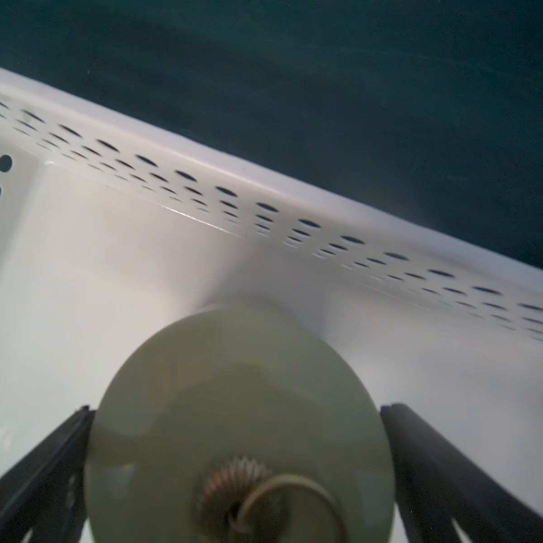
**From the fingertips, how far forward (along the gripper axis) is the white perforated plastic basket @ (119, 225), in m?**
roughly 0.097 m

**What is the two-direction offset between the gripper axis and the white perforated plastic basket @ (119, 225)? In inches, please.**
left by 2.6 in and up by 1.1 in

